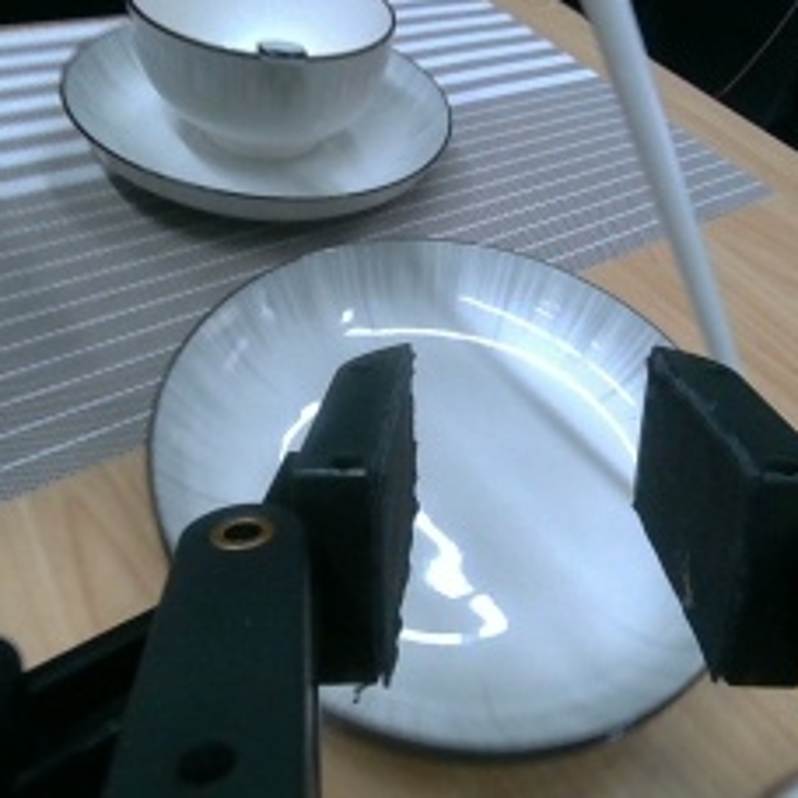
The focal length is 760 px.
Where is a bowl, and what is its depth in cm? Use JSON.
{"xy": [281, 92], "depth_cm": 30.7}
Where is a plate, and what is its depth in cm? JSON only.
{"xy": [551, 652], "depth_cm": 21.4}
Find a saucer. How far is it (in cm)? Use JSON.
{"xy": [365, 166], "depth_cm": 37.4}
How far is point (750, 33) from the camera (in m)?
1.345
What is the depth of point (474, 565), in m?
0.233
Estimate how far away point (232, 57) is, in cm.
29.3
